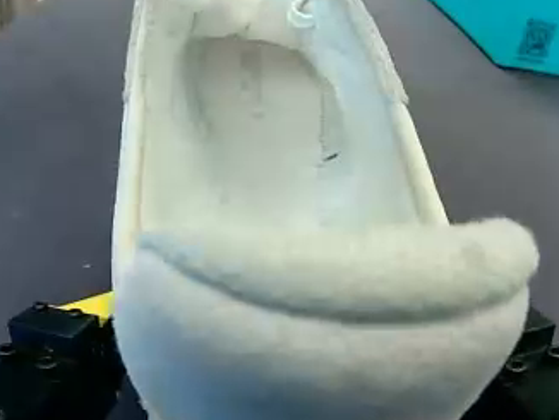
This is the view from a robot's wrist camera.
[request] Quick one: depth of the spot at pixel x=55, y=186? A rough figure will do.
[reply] Approximately 19 cm.
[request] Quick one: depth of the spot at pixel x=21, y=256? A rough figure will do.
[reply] Approximately 16 cm.
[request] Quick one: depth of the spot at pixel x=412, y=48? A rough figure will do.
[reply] Approximately 30 cm.
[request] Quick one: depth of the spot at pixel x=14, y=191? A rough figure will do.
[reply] Approximately 18 cm.
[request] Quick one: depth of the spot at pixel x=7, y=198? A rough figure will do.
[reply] Approximately 18 cm.
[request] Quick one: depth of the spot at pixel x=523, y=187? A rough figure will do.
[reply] Approximately 19 cm.
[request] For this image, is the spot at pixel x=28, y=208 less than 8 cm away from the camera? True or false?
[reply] False.
